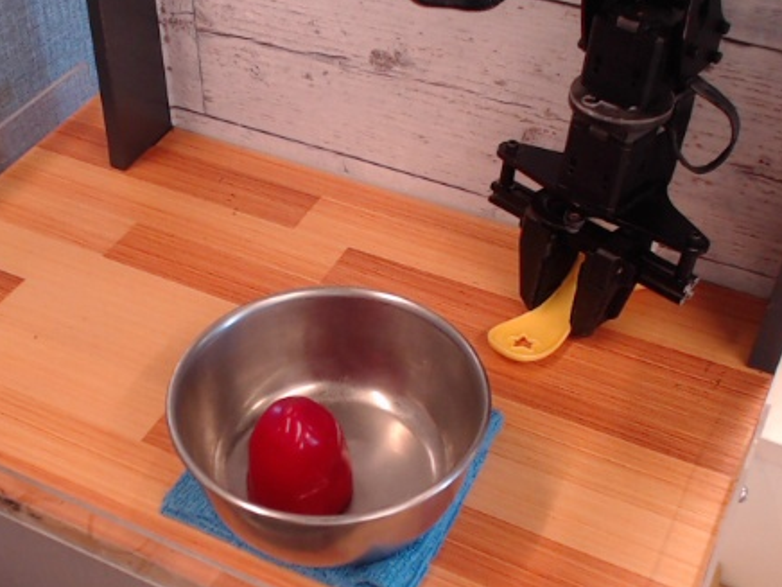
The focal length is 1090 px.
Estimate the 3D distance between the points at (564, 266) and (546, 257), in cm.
2.2
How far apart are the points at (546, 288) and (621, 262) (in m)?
0.057
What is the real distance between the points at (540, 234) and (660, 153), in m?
0.059
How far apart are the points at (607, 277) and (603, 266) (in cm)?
0.5
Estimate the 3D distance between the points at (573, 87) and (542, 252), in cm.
7.8
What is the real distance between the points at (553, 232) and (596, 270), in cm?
2.7
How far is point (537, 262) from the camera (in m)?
0.482
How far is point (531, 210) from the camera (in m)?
0.472
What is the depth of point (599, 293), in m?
0.463
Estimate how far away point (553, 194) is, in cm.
47.4
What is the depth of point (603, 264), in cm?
45.4
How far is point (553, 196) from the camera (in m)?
0.473
